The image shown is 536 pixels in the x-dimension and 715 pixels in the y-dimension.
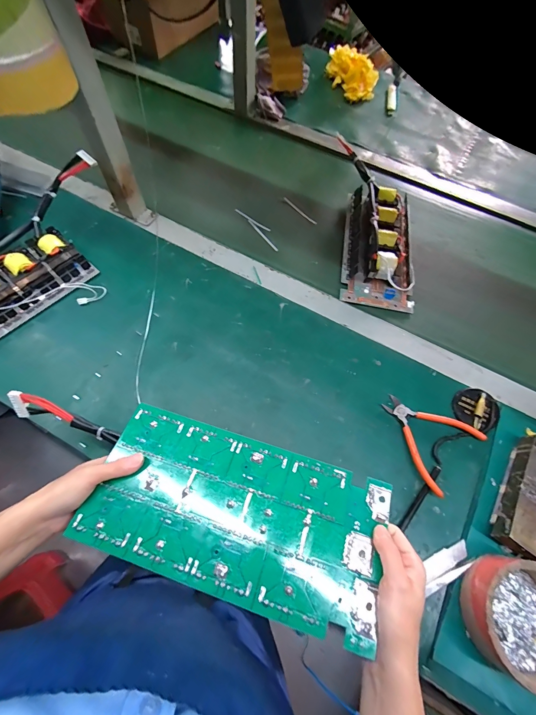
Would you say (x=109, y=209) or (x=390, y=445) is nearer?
(x=390, y=445)

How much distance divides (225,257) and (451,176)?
59.5 cm

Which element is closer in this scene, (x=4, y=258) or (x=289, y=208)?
(x=4, y=258)

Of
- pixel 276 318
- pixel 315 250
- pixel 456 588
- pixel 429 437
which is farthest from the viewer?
pixel 315 250

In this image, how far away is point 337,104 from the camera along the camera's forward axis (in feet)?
2.828

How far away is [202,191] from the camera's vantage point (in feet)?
2.215

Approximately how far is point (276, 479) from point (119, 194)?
1.878 ft

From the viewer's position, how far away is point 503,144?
801 mm

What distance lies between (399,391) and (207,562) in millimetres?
380

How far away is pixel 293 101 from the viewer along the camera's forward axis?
33.60 inches

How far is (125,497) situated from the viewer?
0.306m

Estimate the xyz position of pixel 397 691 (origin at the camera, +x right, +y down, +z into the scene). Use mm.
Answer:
(100, 259, 242)

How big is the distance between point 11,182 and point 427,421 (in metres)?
0.908

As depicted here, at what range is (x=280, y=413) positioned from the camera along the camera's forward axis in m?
0.495

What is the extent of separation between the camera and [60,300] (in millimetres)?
546

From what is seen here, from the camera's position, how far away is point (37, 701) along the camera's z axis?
0.545 feet

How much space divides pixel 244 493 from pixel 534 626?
40.6 cm

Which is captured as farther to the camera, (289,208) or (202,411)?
(289,208)

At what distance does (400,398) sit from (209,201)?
1.799 ft

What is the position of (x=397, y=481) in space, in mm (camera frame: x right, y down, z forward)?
(191, 182, 458)

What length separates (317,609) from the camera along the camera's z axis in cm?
26.6

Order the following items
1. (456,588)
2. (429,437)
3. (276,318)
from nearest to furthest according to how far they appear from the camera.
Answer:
(456,588) < (429,437) < (276,318)

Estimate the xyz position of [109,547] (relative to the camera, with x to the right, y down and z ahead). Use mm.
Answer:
(-144, 173, 284)
